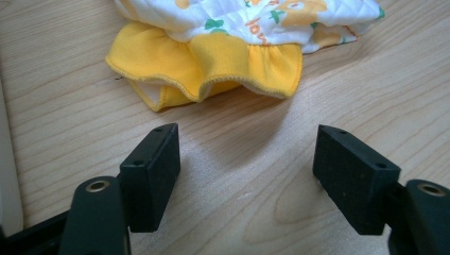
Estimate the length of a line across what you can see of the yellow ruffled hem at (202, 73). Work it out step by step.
Physical span ≈ 9.9 cm
Edge pixels: (108, 61), (297, 86)
Apparent span = √((297 - 108)² + (86 - 61)²) = 191 px
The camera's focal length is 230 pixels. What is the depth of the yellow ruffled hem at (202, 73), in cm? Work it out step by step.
Depth = focal length · physical span / apparent span = 230 · 9.9 / 191 = 11.9 cm
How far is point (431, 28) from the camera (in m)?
0.16
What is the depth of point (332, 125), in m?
0.12
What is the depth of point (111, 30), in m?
0.15
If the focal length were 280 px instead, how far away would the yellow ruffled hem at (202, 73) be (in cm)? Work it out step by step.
Depth = focal length · physical span / apparent span = 280 · 9.9 / 191 = 14.5 cm
